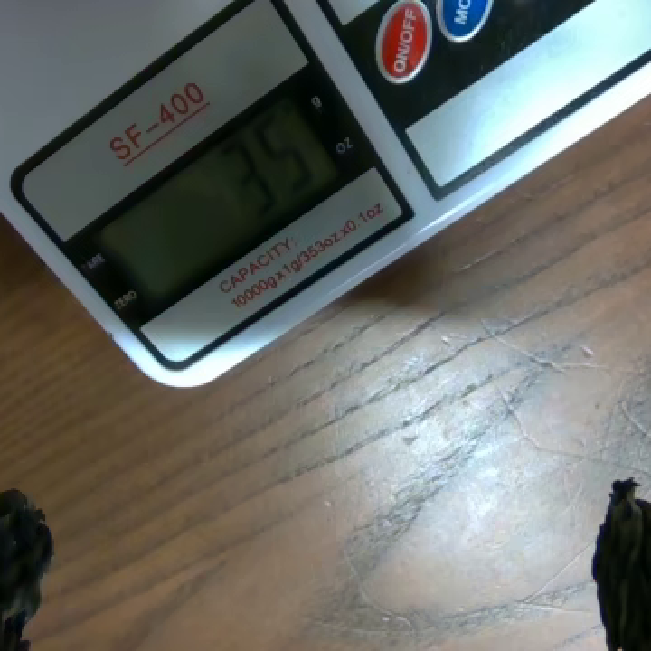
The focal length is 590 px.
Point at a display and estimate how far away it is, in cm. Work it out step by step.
Location: (243, 188)
Opposite edges: (126, 274), (315, 137)
Size in pixels = √((315 − 126)² + (274 − 137)²) = 233 px
True size ≈ 5.1 cm
Depth = focal length × true size ÷ size in pixels = 590 × 5.1 ÷ 233 = 12.9 cm
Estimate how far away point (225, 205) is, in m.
0.13
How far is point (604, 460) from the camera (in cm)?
16.3
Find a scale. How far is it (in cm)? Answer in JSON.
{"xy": [223, 147], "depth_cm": 12.2}
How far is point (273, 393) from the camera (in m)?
0.16
